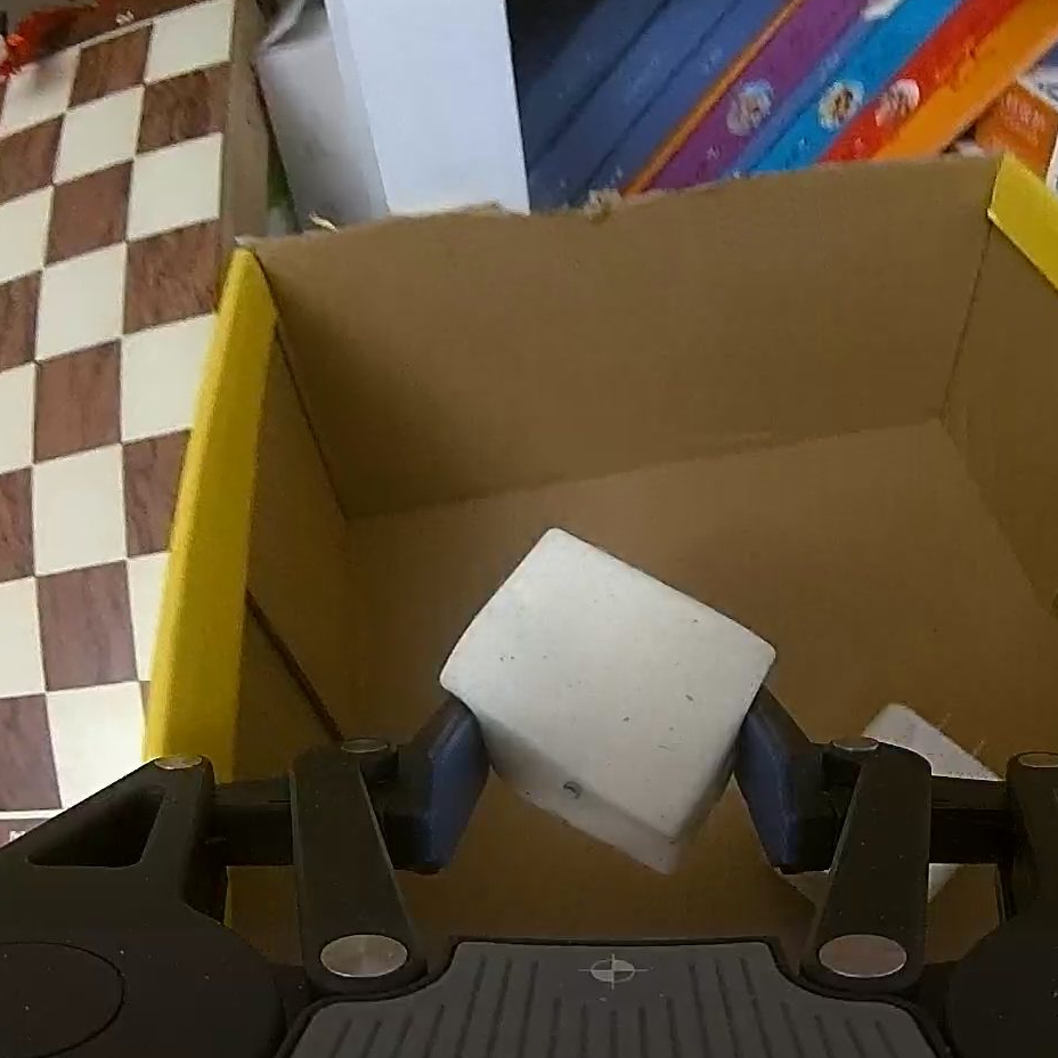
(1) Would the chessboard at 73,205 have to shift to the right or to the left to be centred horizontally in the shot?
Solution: right
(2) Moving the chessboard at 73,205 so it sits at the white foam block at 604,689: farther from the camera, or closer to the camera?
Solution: closer
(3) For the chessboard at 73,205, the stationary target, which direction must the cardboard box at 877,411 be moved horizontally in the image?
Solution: left
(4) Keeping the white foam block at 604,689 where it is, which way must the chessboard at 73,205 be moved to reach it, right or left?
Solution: right
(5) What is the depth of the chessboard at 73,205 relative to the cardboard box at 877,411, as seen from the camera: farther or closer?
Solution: closer
